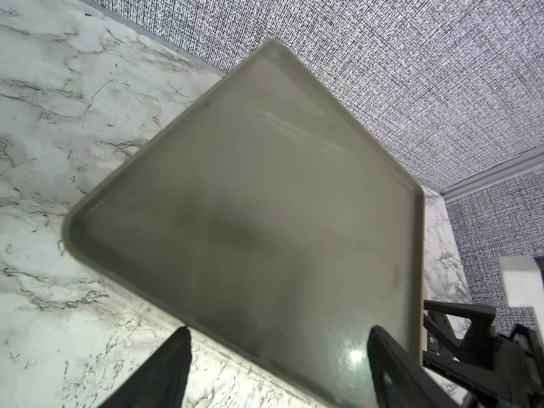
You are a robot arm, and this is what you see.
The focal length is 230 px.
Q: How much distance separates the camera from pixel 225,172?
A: Around 13.3 cm.
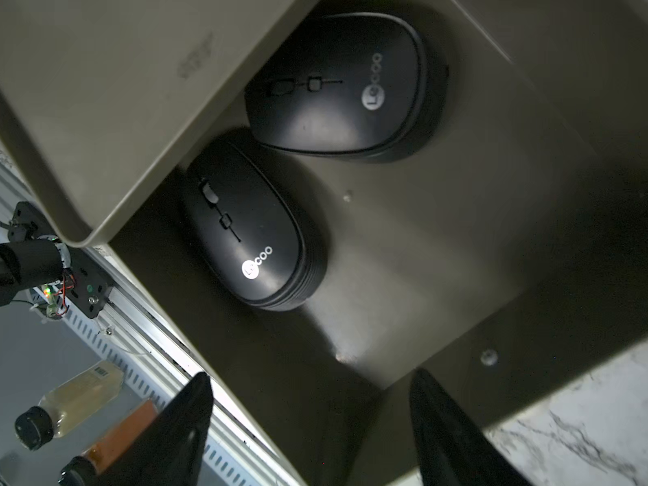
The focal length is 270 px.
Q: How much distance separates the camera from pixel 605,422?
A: Around 24.6 cm.
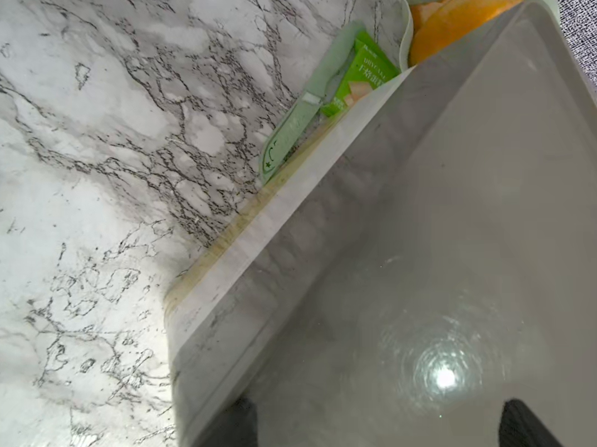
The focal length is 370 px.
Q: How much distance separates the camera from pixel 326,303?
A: Around 11.6 cm.
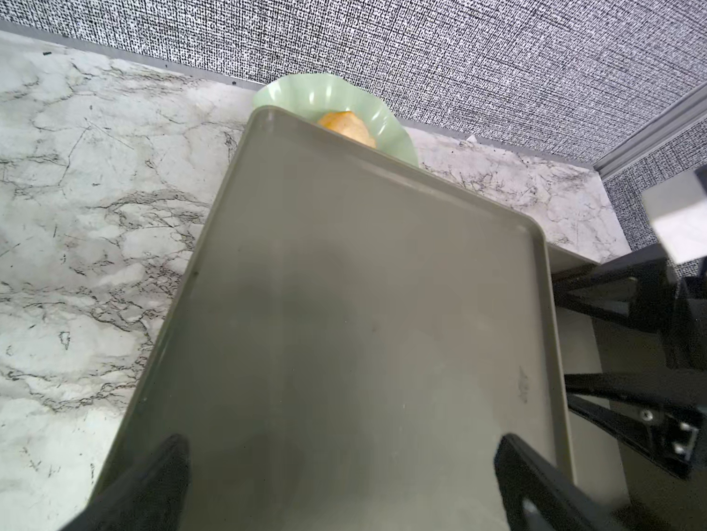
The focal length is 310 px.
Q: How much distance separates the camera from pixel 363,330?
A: Around 15.1 cm.
